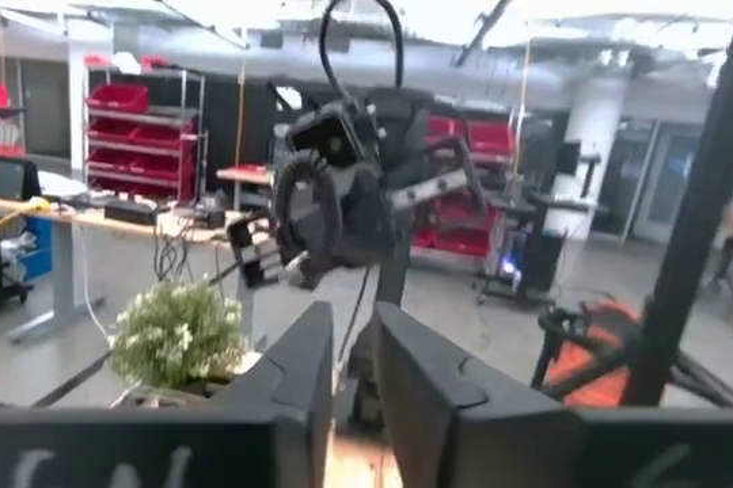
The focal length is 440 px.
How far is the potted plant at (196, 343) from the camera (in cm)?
62.2
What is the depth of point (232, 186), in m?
4.792
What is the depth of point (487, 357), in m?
2.837
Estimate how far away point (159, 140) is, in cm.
468.6
